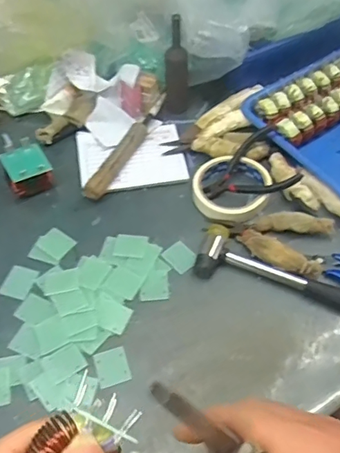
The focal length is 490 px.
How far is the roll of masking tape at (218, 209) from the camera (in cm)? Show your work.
Edge pixels: (191, 181), (273, 181)
Physical size ≈ 9.9 cm
Size in pixels = 273 - 191 = 82 px
Depth = focal length * physical size / size in pixels = 490 * 9.9 / 82 = 59.2 cm
